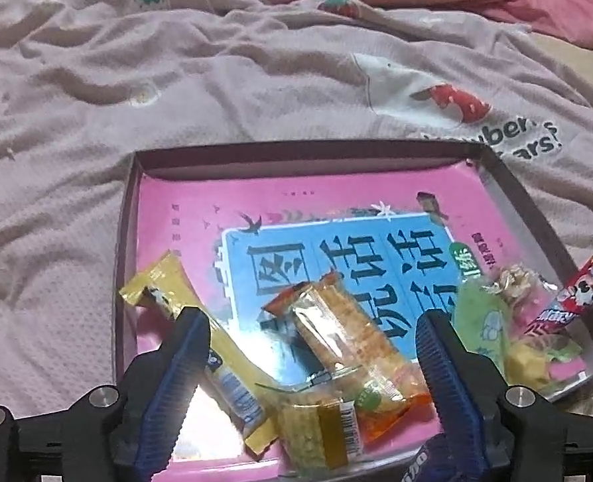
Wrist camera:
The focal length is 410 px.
farther from viewpoint the point at column 386, row 113 vs the point at column 341, row 164: the point at column 386, row 113
camera depth of the point at column 160, row 358: 9cm
excess range of the point at column 397, row 79 relative to the point at column 30, row 120: 10cm
depth reading for the point at column 33, row 258: 23cm
spatial distance the point at column 542, row 296 to the point at column 386, row 113: 24cm
lens-to-point at column 542, row 296 distance: 23cm
the point at column 33, row 258 → the point at column 341, row 164 length: 24cm
